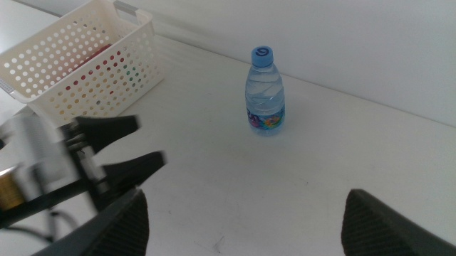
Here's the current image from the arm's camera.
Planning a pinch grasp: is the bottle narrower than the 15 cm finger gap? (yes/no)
yes

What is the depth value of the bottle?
About 49.0 cm from the camera.

